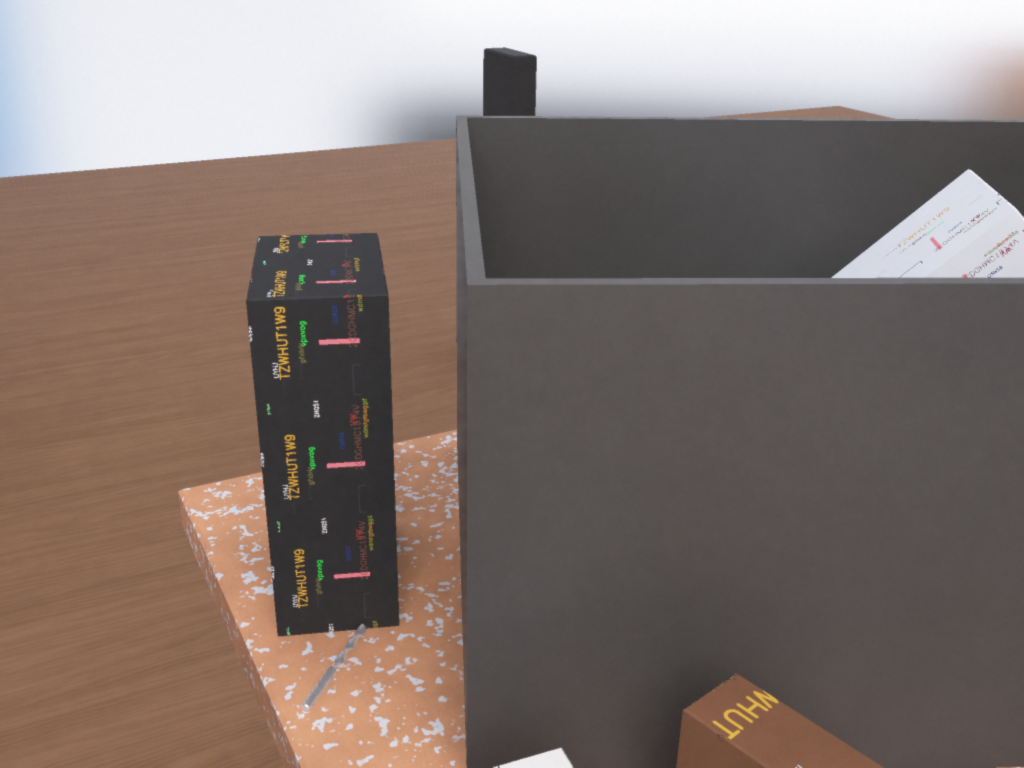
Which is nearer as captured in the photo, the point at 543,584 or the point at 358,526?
the point at 543,584

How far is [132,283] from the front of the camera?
123.41 inches

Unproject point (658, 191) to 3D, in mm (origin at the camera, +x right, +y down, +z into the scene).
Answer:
(89, -117, 631)

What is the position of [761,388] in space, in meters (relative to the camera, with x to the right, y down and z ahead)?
(0.087, 0.002, 0.362)

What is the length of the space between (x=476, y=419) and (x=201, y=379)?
228.2 centimetres

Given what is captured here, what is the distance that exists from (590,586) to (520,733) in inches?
2.99

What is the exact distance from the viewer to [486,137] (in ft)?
2.004

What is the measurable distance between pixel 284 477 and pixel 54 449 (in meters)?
1.913

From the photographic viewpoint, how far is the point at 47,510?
1.967m

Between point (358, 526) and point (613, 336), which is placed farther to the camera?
point (358, 526)

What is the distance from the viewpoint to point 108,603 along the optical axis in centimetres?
171.2

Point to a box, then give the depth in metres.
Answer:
(325, 429), 0.472 metres

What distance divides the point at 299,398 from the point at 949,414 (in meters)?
0.268

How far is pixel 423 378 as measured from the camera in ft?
8.357

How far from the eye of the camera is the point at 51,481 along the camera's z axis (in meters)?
2.065

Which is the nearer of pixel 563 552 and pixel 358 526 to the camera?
pixel 563 552

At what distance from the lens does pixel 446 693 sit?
0.481 meters

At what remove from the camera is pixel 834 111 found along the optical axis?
6.078m
